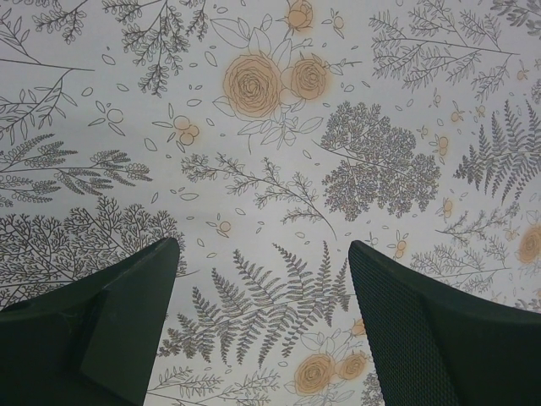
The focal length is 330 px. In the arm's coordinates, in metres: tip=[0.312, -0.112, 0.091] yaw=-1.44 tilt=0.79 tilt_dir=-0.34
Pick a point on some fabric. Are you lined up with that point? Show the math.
Fabric: pixel (267, 134)
Spot straight below the gripper: (213, 212)
Offset right in the image ≈ 0.037 m
Offset up in the image ≈ 0.051 m
Image right, in the arm's axes = (cos(yaw), sin(yaw)) = (cos(-1.44), sin(-1.44)) = (0.130, -0.991)
Image up, in the arm's axes = (-sin(yaw), cos(yaw)) = (0.991, 0.130)
Move = offset right × image right + offset up × image up = 0.037 × (0.130, -0.991) + 0.051 × (0.991, 0.130) = (0.055, -0.030) m
Goal = tip + move = (0.312, -0.112) + (0.055, -0.030) = (0.367, -0.142) m
Distance to move = √(0.055² + (-0.030)²) = 0.063 m
Lined up (within 0.02 m)? 0.063 ≥ 0.02, so no
